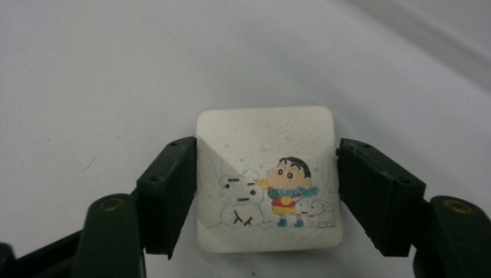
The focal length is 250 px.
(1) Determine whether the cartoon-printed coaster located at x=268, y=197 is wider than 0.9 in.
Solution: Yes.
